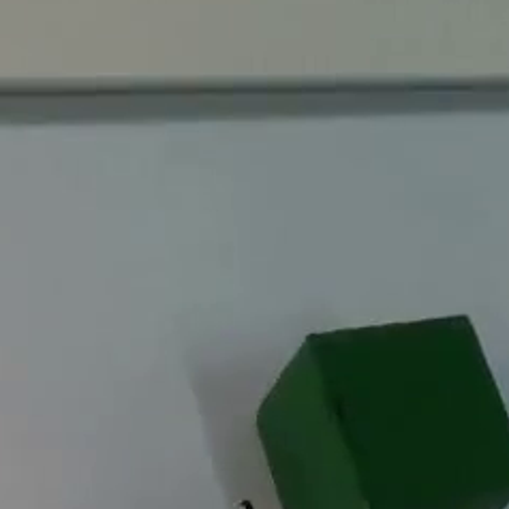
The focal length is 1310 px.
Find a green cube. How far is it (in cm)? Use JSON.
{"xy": [394, 445], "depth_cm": 32.8}
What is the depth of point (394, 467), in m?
0.325
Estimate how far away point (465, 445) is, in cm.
33.6
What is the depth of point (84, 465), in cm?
34.9
